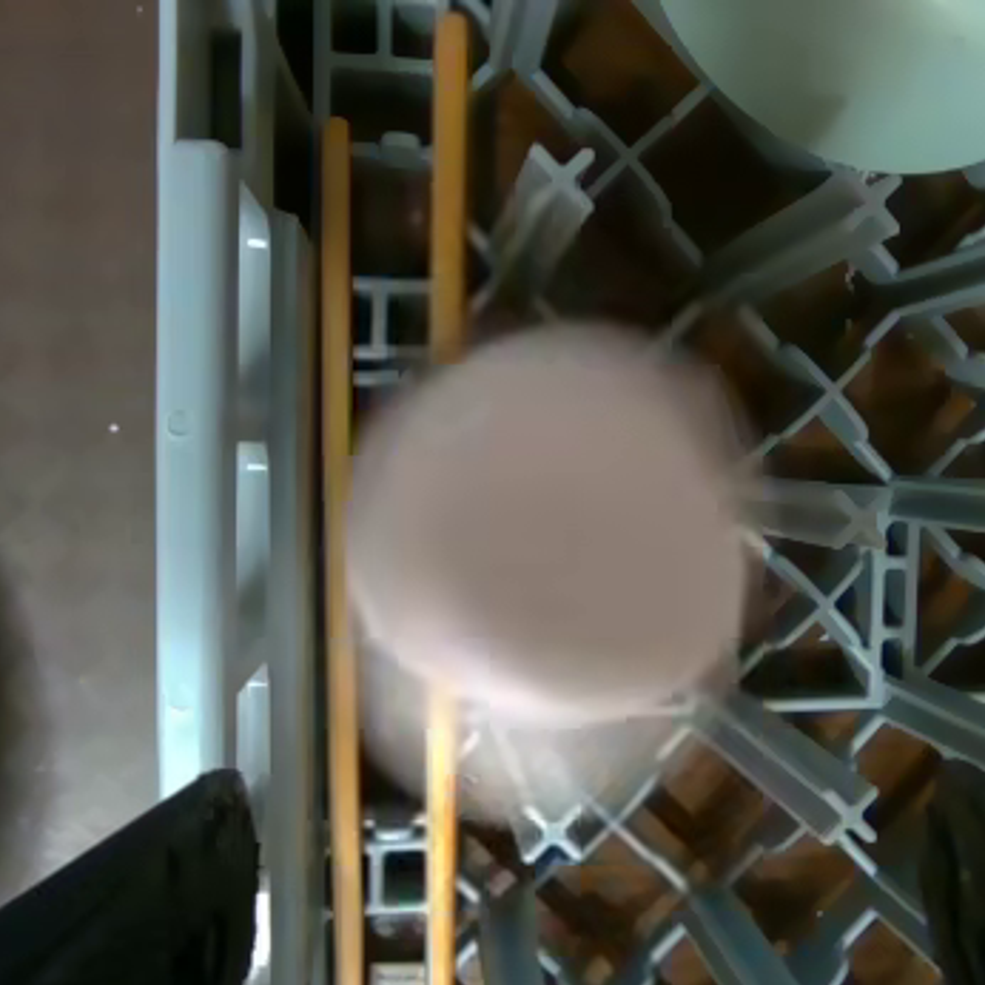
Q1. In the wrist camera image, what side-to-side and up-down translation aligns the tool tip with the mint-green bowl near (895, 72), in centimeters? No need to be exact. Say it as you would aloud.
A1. right by six centimetres, then up by seven centimetres

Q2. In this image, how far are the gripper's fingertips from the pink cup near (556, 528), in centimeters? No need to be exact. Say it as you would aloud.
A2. five centimetres

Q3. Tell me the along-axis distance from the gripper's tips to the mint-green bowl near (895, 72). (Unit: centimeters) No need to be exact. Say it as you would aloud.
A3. twelve centimetres

